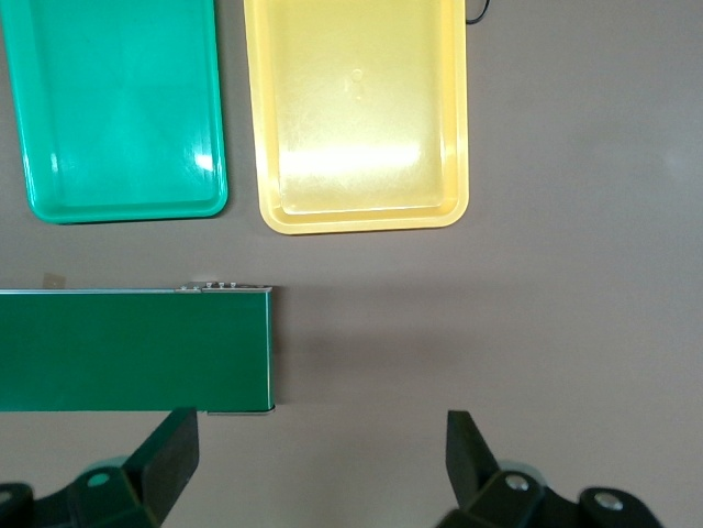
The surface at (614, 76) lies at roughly 21.4 in from the camera.
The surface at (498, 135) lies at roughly 21.7 in from the camera.
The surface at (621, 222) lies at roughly 22.3 in from the camera.
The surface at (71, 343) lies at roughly 20.2 in from the camera.
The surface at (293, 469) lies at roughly 24.0 in from the camera.
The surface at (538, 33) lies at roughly 21.1 in from the camera.
